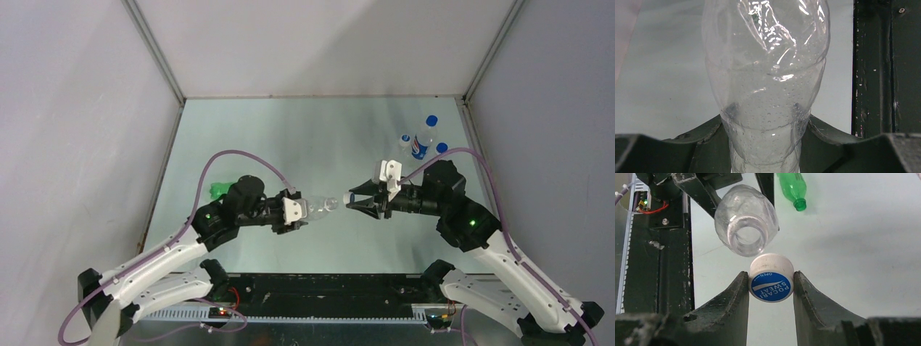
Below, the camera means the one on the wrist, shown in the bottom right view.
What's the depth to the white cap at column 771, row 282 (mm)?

Roughly 131 millimetres.

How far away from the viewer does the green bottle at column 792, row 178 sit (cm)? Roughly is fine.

Roughly 53 centimetres.

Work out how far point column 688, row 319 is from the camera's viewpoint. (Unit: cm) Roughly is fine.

Roughly 7 centimetres.

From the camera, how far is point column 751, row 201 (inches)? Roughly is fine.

Roughly 7 inches.

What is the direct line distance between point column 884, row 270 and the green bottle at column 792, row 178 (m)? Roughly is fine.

Roughly 0.31 metres.

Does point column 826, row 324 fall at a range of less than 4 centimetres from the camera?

No.

